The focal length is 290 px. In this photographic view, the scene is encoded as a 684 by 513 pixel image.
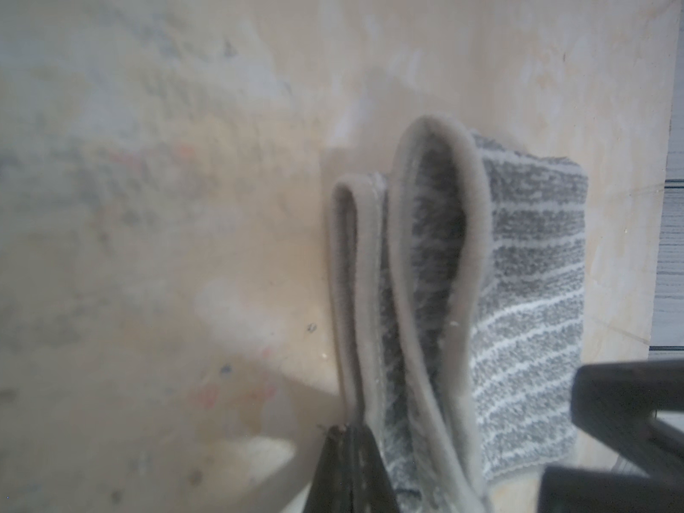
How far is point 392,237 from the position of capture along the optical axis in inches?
3.16

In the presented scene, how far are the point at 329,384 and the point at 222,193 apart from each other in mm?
59

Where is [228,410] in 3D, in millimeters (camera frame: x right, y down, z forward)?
(-28, 36, 70)

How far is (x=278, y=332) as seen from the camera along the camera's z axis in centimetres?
7.6

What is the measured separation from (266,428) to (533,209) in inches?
4.58

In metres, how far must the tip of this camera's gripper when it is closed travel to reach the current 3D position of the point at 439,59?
0.123

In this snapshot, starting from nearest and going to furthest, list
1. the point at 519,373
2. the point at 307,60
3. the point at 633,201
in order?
the point at 307,60 < the point at 519,373 < the point at 633,201

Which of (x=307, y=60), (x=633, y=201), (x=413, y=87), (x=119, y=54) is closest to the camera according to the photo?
(x=119, y=54)

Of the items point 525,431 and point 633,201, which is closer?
point 525,431

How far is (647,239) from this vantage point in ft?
1.037

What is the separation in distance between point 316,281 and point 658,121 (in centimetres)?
41.1

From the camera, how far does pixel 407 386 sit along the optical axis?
0.292 feet

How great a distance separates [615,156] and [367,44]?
253 mm

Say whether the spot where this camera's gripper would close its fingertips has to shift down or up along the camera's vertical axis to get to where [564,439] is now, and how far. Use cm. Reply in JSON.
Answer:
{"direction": "down", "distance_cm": 3.1}

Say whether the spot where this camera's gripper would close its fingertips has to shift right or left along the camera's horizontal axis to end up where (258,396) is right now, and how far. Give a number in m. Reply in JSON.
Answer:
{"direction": "left", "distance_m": 0.020}

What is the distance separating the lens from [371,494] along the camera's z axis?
6.2 centimetres

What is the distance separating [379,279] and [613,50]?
0.257 metres

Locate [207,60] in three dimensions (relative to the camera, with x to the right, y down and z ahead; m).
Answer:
(-0.029, -0.039, 0.061)

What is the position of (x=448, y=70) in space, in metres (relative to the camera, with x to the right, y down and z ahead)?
(0.039, -0.063, 0.106)

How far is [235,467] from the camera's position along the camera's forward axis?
0.072 m

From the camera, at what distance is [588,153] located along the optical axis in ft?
0.642

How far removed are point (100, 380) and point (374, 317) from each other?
0.063m

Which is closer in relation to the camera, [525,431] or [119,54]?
[119,54]

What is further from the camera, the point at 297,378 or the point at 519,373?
the point at 519,373

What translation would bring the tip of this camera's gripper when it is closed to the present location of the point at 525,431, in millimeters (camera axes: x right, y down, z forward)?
(87, 23, 39)

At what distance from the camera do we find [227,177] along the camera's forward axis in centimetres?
6.5

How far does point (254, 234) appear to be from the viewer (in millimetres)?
70
